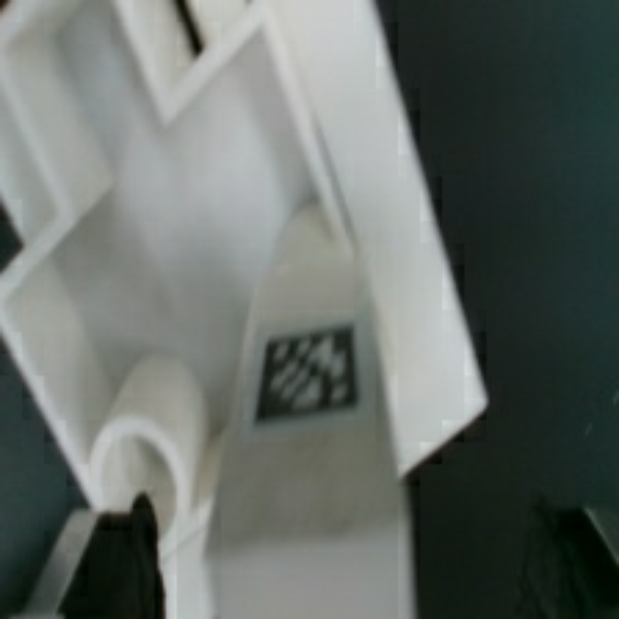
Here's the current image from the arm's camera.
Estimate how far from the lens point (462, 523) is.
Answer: approx. 18.0 centimetres
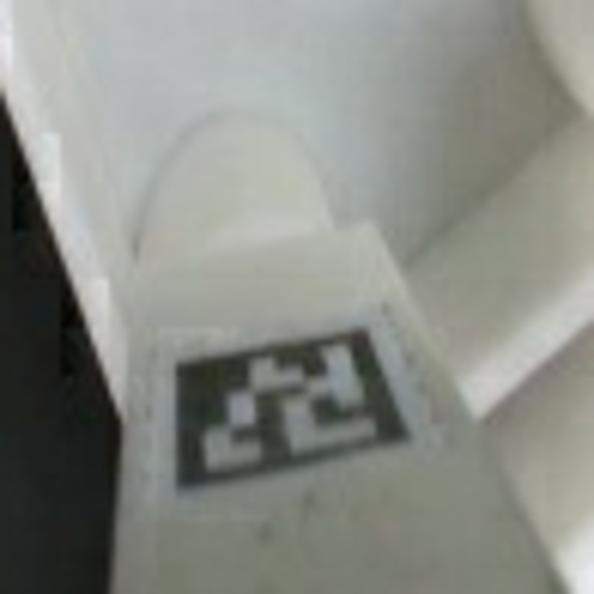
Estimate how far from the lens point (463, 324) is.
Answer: approx. 14.9 centimetres
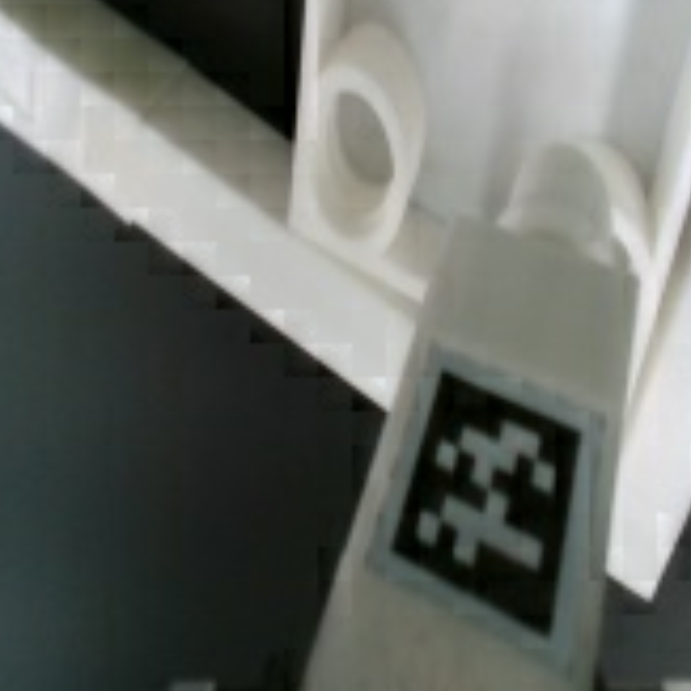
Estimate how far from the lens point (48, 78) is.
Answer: approx. 21.0 centimetres
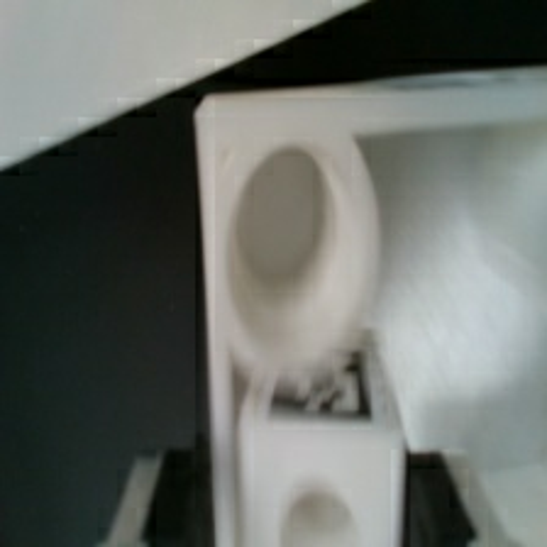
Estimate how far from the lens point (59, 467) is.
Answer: approx. 12.3 centimetres
